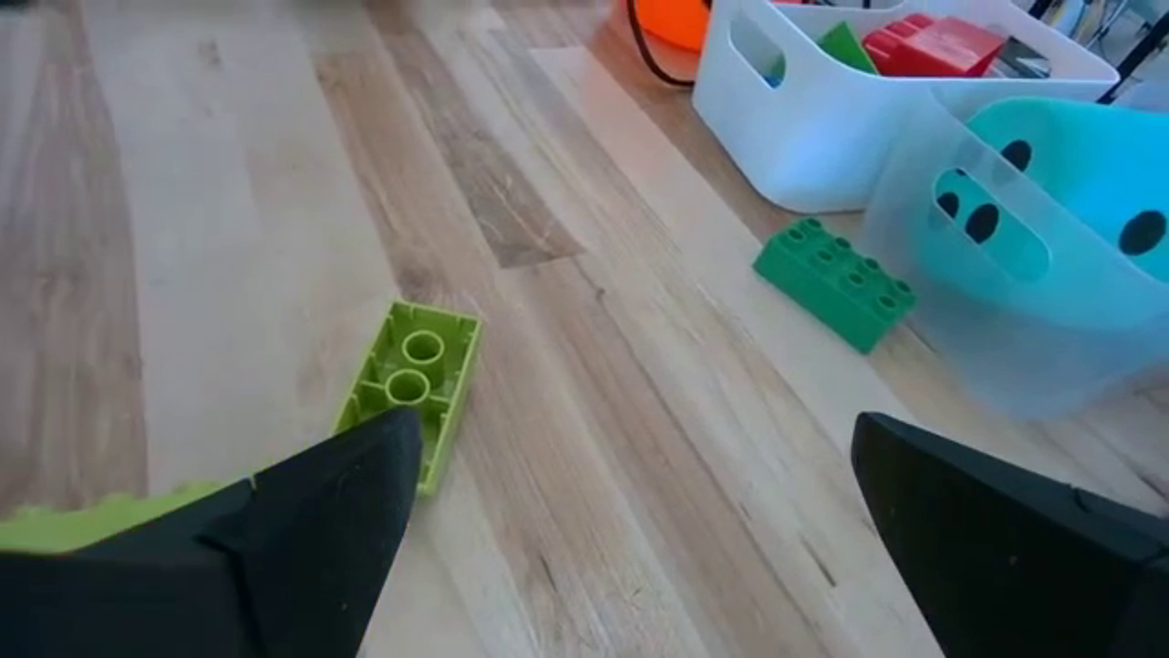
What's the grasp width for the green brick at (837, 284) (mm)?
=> 34mm
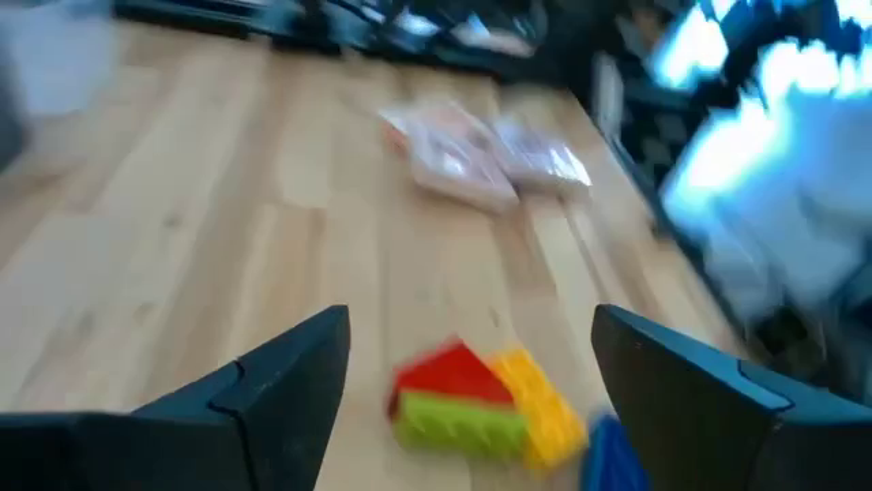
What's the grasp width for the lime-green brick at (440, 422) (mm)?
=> 25mm
